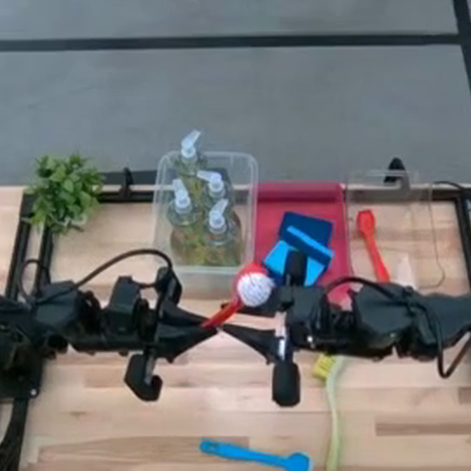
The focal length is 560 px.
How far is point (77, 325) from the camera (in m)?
0.707
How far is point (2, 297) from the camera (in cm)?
75.0
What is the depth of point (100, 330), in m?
0.742
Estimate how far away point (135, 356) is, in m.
0.693
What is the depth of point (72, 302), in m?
0.686
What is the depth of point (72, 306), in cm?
68.7
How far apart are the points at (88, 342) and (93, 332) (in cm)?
1.8
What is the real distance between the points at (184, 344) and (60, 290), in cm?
17.2
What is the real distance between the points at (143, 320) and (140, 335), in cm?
2.3
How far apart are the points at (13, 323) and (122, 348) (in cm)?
15.3
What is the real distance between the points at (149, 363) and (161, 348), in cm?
2.7
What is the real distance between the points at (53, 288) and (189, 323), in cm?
17.8
